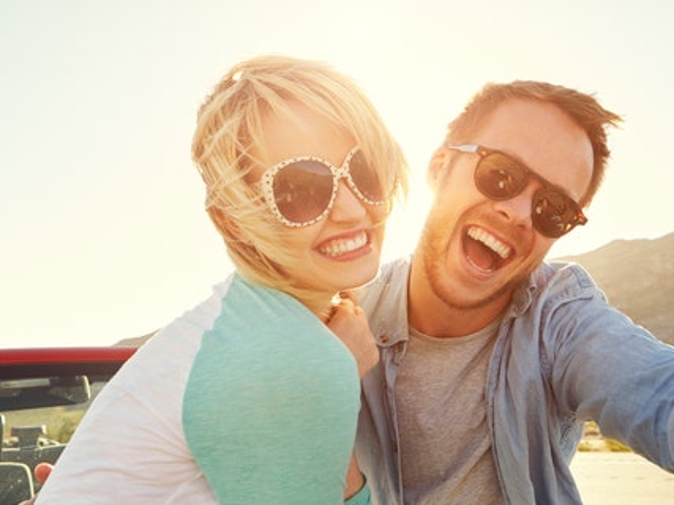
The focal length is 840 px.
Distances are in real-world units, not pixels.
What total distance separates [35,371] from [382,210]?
1750 millimetres

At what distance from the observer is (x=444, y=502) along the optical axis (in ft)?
8.92

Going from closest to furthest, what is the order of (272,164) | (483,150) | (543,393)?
1. (272,164)
2. (543,393)
3. (483,150)

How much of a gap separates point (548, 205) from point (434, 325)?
0.59 m

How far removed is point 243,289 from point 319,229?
29cm

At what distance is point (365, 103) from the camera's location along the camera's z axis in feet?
7.81

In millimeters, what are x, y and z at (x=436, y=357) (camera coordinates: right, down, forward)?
(349, 368, 2937)

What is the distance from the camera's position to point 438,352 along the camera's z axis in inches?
116

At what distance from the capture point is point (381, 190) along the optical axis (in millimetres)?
2430

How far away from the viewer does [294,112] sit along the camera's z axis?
2.23 metres

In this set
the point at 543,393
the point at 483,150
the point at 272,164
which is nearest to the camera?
the point at 272,164

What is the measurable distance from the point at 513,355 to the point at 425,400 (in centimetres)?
35

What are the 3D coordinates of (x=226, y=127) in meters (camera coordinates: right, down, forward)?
(-0.29, -0.33, 2.19)

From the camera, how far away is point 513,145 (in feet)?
10.1

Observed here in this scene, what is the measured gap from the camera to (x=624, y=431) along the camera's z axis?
205cm

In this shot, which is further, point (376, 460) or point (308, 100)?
point (376, 460)

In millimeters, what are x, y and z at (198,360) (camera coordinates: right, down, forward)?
(-305, 238, 1850)

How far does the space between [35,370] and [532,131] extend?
2.18 meters

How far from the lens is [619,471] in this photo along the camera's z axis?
30.2ft

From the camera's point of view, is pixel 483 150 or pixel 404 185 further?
pixel 483 150

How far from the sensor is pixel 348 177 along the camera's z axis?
2303 millimetres

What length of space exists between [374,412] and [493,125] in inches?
47.3

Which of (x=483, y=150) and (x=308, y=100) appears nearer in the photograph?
(x=308, y=100)
